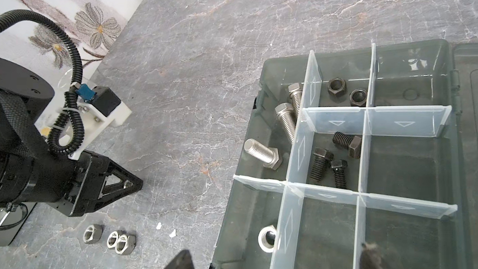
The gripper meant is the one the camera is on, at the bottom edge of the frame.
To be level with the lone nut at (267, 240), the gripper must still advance 0.110 meters.
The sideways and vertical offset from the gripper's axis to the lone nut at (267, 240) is 0.006 meters to the left and 0.117 meters down.
